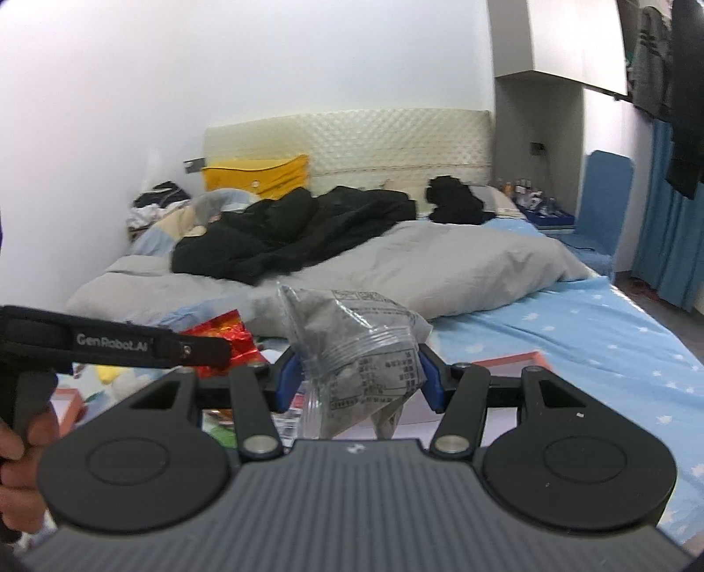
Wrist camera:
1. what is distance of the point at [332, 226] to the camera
0.9 metres
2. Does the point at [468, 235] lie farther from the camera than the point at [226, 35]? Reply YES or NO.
NO
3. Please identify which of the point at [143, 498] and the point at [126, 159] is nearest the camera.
the point at [143, 498]
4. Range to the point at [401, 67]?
1.7 metres
